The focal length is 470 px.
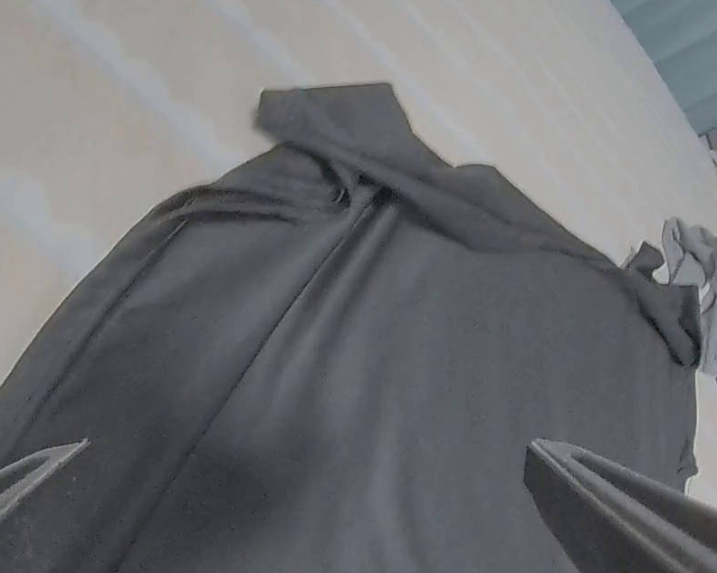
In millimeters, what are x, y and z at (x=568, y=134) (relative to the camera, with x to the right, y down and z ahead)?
(223, -153, 455)

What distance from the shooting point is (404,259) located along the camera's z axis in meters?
0.245

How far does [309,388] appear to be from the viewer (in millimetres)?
194

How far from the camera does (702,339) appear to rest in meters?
0.475

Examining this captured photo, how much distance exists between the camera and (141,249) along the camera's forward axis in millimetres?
161

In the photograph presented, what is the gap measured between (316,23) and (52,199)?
191mm

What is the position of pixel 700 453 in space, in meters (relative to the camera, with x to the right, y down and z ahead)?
(0.426, 0.217, 0.510)

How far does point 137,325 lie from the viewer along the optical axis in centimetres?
15.7

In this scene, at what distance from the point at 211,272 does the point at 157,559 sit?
4.23 inches

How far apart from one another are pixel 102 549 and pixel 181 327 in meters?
0.082

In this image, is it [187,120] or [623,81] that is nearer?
[187,120]

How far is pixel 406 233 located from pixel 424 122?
93 mm

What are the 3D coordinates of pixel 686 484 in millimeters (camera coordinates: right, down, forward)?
(370, 230, 459)

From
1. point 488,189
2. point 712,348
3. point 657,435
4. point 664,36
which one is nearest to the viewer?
point 488,189

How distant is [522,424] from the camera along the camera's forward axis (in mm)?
279

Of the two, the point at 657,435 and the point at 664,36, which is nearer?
the point at 657,435

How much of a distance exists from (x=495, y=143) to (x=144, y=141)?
265mm

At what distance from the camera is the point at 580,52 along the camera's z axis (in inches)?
23.37

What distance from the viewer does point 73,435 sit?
0.137m

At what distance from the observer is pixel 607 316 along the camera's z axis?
0.392 meters

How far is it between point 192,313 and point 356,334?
0.250ft

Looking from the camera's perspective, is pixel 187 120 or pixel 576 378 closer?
pixel 187 120

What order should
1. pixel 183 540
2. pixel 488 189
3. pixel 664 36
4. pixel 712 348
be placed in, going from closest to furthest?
pixel 183 540 → pixel 488 189 → pixel 712 348 → pixel 664 36
